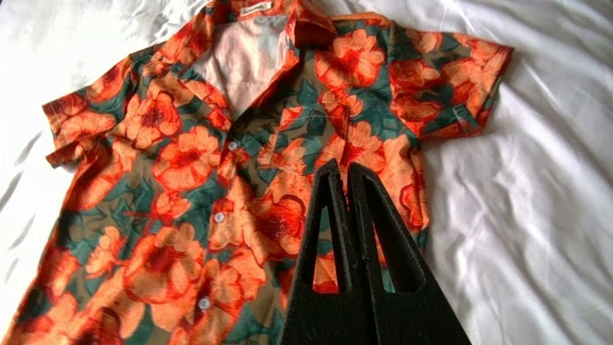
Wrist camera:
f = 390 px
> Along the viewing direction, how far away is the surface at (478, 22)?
52.2 centimeters
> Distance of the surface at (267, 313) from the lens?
41.3 centimeters
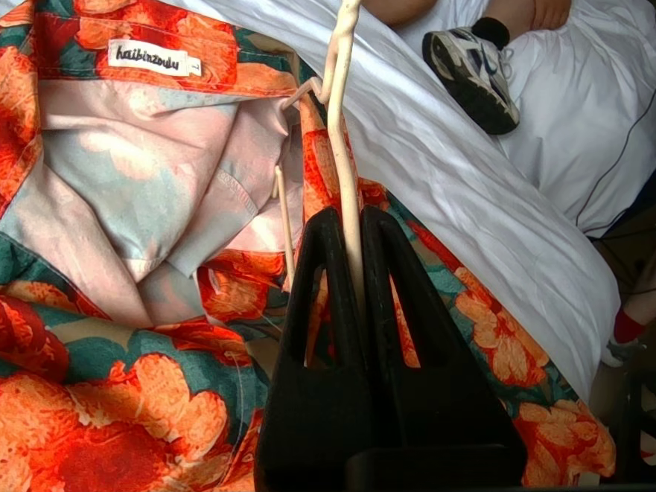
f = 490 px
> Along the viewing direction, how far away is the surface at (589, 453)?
35.7 centimeters
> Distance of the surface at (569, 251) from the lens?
55.1 centimeters
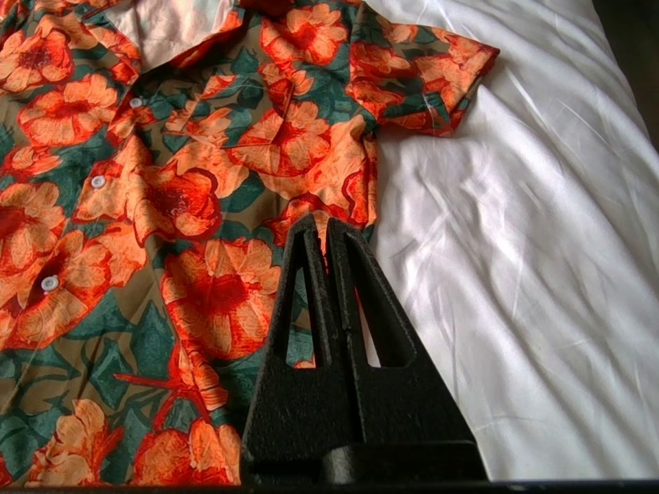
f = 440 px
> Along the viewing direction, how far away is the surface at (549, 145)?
42.8 centimeters
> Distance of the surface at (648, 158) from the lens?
43.6 centimeters
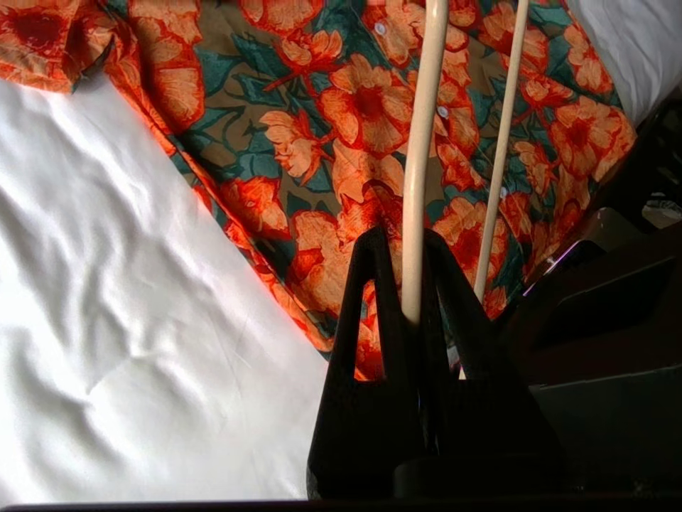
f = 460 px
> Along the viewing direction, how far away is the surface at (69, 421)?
34.5 centimeters
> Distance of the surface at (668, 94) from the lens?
68.3 centimeters
